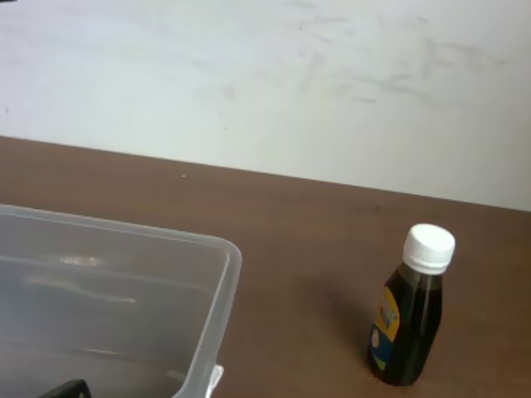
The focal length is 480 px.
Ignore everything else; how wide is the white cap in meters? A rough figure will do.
approximately 0.03 m

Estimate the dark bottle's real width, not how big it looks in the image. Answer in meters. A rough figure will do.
approximately 0.04 m

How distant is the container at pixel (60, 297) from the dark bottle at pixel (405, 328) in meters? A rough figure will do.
approximately 0.22 m

